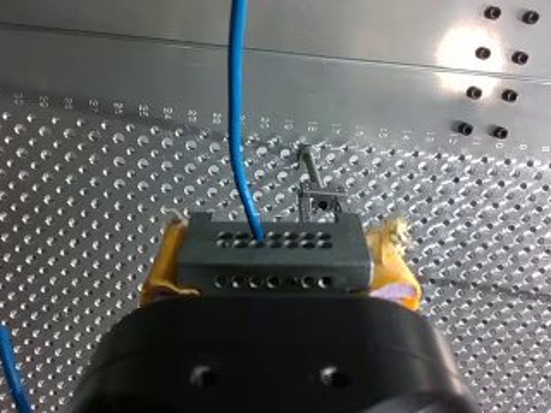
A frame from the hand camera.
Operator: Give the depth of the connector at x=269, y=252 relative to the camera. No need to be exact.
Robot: 12 cm.
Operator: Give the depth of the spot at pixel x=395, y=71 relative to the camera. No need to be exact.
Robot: 42 cm.
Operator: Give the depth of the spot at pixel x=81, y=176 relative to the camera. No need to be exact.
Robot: 44 cm.
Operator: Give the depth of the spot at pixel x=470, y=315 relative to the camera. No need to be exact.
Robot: 50 cm.
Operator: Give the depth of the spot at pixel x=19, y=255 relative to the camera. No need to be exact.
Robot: 47 cm.
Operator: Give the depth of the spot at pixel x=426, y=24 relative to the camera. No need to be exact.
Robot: 41 cm.
